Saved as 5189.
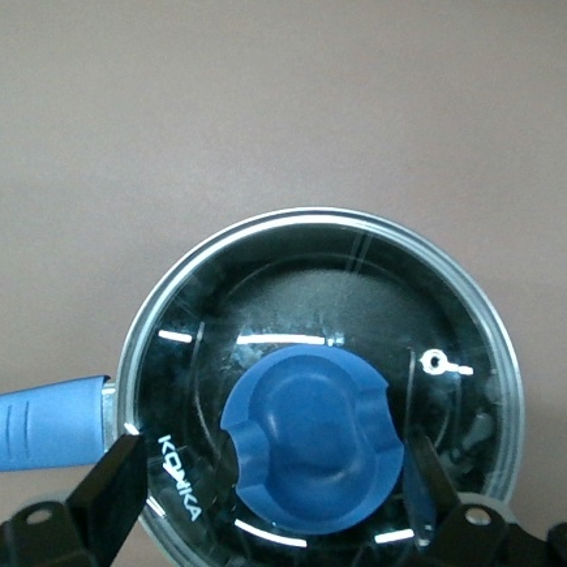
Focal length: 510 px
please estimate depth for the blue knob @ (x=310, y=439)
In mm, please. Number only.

166

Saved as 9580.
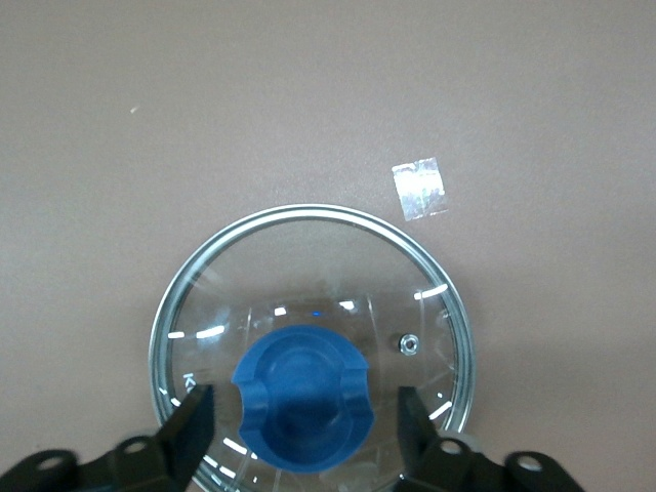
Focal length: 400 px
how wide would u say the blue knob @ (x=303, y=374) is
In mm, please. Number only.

50

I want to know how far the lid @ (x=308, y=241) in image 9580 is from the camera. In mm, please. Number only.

205

